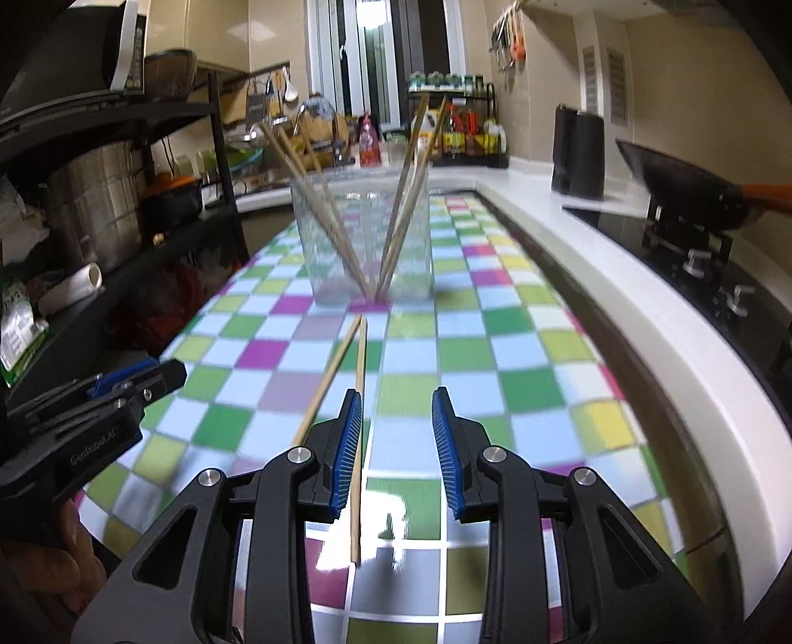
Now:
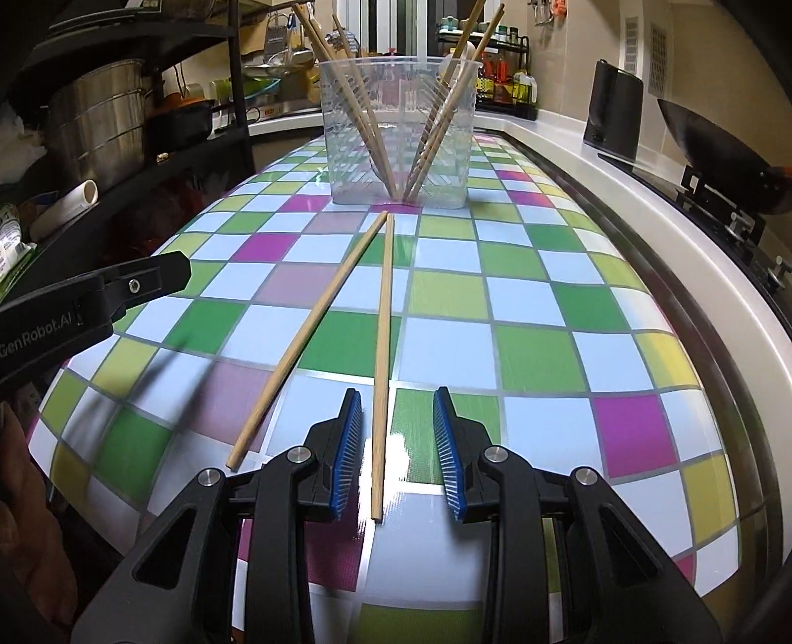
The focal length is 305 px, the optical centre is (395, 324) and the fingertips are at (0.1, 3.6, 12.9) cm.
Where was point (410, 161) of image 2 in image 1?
[379, 253]
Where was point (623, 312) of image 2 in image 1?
[563, 390]
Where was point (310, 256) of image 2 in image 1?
[299, 364]
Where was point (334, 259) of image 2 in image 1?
[319, 367]
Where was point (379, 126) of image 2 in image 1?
[348, 225]
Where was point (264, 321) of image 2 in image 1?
[268, 428]
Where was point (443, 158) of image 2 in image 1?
[413, 240]
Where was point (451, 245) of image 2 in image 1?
[414, 346]
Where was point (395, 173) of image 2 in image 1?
[367, 267]
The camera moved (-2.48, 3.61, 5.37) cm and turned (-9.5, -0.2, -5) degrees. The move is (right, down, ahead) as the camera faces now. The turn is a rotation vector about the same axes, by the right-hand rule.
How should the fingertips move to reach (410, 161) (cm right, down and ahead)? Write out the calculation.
Same point in image 1: (379, 253)
Lens distortion: too large to triangulate
Depth by eye: about 26.5 cm
Right of the camera: about 1.4 cm
Down from the camera: about -15.8 cm
From the fingertips = (right, down, depth) - fingertips = (1.4, -15.8, 26.5) - (0.1, 3.6, 12.9) = (1.3, -19.4, 13.6) cm
Would closing now pinch that exact spot? no
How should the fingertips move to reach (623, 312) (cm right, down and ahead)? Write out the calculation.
Same point in image 1: (563, 390)
Lens distortion: too large to triangulate
Depth by eye: about 17.0 cm
Right of the camera: about 16.1 cm
Down from the camera: about -0.8 cm
From the fingertips = (right, down, depth) - fingertips = (16.1, -0.8, 17.0) - (0.1, 3.6, 12.9) = (16.0, -4.4, 4.1) cm
Would closing now pinch that exact spot? no
